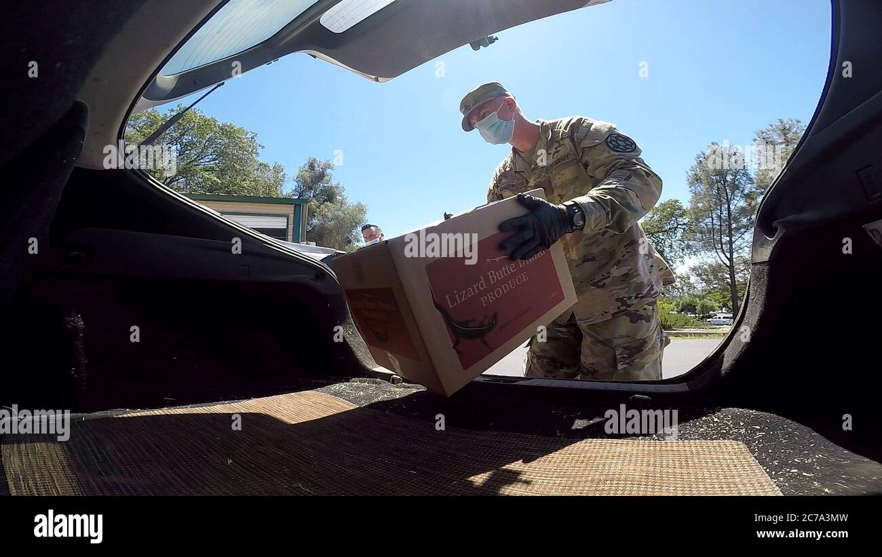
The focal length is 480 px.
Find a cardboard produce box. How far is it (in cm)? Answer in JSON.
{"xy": [452, 297], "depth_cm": 99.8}
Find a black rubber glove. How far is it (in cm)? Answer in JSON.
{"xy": [534, 227], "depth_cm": 108.7}
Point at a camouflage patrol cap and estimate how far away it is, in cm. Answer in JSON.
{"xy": [480, 100], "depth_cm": 175.5}
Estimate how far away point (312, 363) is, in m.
1.51
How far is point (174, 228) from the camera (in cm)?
130.2
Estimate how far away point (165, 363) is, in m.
1.24
